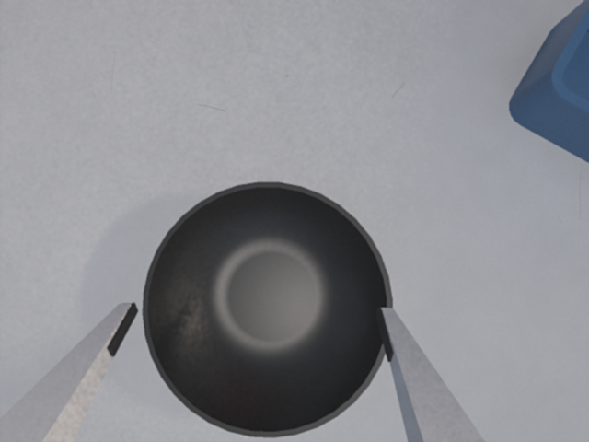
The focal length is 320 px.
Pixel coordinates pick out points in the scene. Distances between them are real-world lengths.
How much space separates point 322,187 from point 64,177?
0.576 feet

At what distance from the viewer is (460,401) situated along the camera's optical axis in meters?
0.20

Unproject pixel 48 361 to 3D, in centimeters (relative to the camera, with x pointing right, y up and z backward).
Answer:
(-16.2, -9.2, -20.7)

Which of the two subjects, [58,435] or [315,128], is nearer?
[58,435]

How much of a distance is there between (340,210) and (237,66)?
12.6cm

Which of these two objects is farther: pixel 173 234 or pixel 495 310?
pixel 495 310

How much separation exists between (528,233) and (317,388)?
162 mm

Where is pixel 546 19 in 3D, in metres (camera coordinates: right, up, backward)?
(0.167, 0.133, -0.209)

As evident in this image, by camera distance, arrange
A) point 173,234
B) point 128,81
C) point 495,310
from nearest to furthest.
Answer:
1. point 173,234
2. point 495,310
3. point 128,81

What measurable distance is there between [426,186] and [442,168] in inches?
0.63

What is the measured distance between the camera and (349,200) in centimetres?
20.6

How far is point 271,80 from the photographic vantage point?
21.4cm

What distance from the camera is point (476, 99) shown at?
208 mm

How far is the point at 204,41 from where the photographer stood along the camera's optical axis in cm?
21.8

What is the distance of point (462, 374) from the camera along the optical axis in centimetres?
19.6

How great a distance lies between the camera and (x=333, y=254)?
0.19 metres

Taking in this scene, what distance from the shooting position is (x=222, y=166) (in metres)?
0.21
